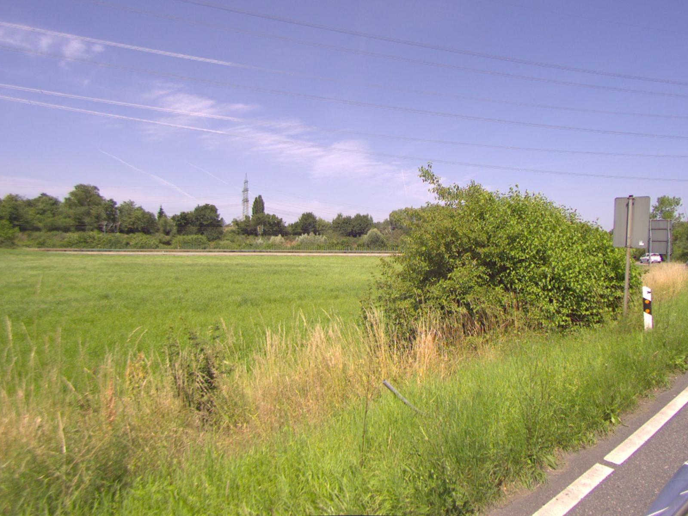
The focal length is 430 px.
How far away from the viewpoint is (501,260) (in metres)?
8.60

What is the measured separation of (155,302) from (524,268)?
16278 millimetres

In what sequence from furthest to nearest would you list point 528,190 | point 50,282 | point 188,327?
1. point 50,282
2. point 188,327
3. point 528,190

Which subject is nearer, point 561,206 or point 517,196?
point 517,196

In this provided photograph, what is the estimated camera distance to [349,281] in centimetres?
3403

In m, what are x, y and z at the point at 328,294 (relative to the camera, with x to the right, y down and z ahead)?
(-0.86, 1.95, 24.00)

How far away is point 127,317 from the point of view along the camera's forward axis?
1658cm

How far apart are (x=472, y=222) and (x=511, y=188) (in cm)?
245

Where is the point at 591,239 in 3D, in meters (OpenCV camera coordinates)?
(6.67, -0.48, 11.30)

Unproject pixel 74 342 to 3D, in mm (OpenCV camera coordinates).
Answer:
(-7548, 2294, 12215)

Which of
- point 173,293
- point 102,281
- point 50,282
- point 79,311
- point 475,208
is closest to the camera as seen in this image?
point 475,208

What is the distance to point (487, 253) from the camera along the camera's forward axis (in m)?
8.25

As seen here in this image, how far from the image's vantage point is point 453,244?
8685mm

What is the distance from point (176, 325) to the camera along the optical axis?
14984 millimetres

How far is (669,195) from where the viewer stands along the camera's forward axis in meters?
66.0

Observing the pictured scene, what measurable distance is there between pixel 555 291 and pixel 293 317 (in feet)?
35.1

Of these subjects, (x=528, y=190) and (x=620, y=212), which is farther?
(x=528, y=190)

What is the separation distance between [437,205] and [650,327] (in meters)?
4.65

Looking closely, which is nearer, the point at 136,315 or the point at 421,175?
the point at 421,175

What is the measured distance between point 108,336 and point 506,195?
39.4 ft

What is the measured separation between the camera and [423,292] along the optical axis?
8648 millimetres

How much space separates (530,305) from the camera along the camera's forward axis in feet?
28.1

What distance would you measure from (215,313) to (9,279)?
2143 centimetres
